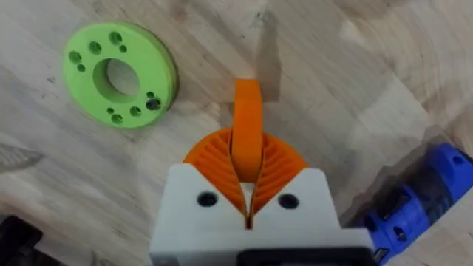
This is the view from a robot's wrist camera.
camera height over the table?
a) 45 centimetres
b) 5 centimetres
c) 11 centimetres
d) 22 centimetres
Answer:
d) 22 centimetres
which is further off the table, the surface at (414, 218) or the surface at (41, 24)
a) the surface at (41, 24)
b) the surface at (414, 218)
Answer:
b) the surface at (414, 218)
